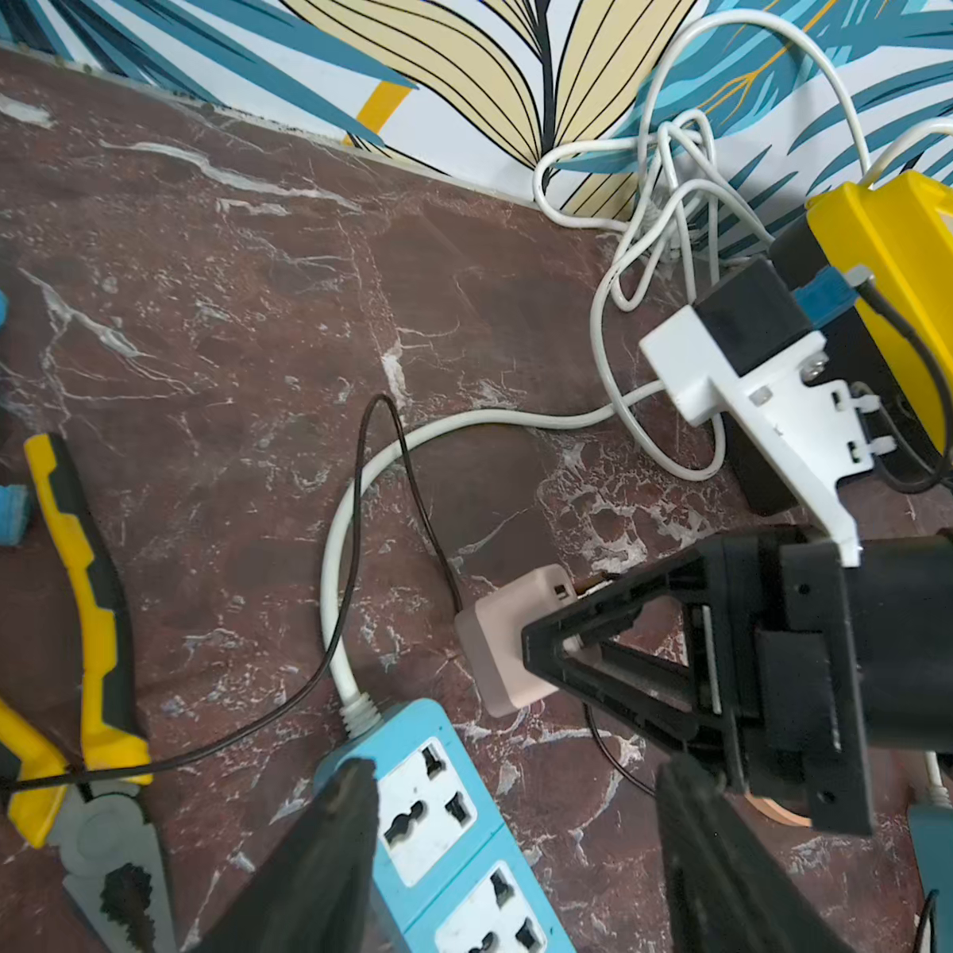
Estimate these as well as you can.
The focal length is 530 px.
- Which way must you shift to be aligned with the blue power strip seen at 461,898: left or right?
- Left
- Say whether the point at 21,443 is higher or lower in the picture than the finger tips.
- Higher
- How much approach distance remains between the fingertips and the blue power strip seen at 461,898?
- 4.6 centimeters
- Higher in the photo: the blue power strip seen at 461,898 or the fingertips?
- The fingertips
